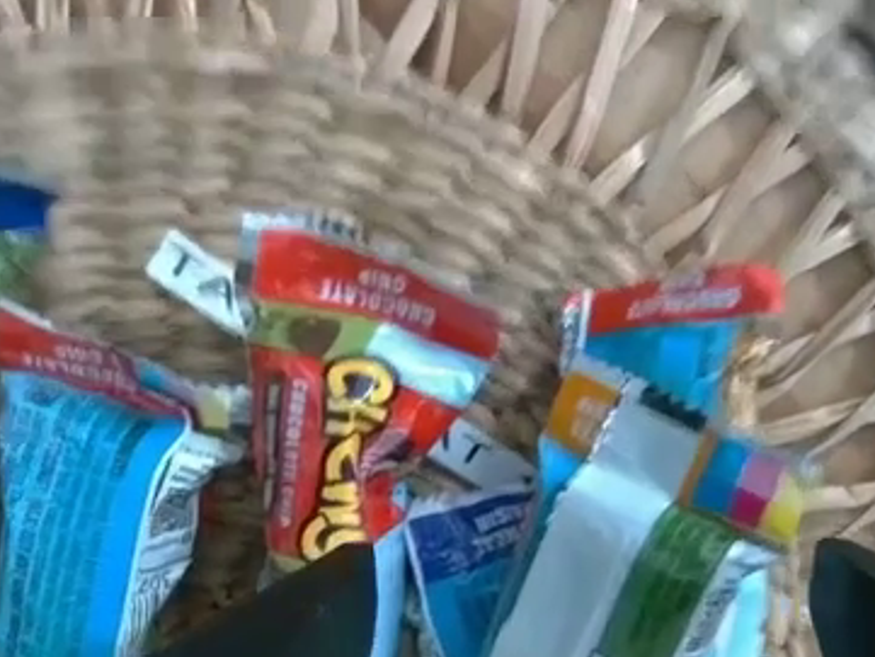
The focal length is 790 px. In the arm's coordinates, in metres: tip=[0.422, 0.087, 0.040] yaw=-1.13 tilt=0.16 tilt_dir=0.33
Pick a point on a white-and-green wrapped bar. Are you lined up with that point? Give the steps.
White-and-green wrapped bar: at (619, 602)
Where the gripper would land: (591, 542)
Error right in the picture ≈ 0.005 m
Error up in the picture ≈ -0.009 m
Picture right, in the arm's axes = (cos(yaw), sin(yaw)) = (cos(-1.13), sin(-1.13)) = (0.427, -0.904)
Picture up, in the arm's axes = (-sin(yaw), cos(yaw)) = (0.904, 0.427)
Move = error right * picture right + error up * picture up = 0.005 * (0.427, -0.904) + (-0.009) * (0.904, 0.427) = (-0.006, -0.008) m
Goal = tip + move = (0.422, 0.087) + (-0.006, -0.008) = (0.416, 0.079) m
Distance to move = sqrt((-0.006)^2 + (-0.008)^2) = 0.010 m
Lined up (within 0.02 m)? 0.010 < 0.02, so yes
